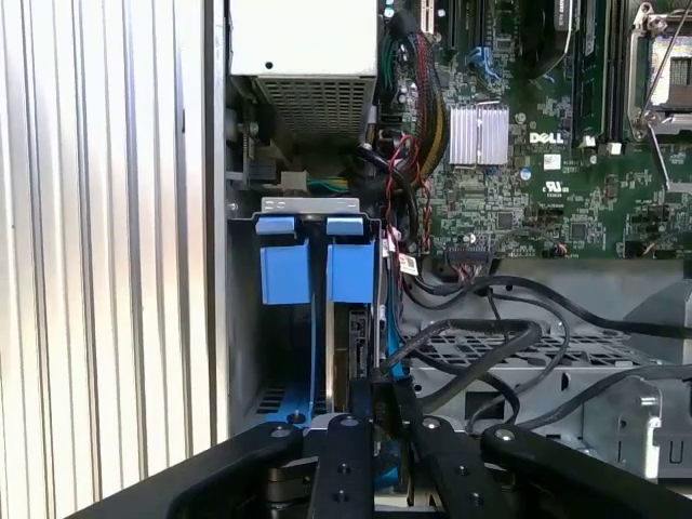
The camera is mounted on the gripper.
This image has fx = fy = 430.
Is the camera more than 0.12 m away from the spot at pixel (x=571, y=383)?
Yes
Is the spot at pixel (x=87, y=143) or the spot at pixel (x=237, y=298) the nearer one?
The spot at pixel (x=237, y=298)
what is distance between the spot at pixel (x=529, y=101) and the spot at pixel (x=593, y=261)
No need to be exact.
0.14 m
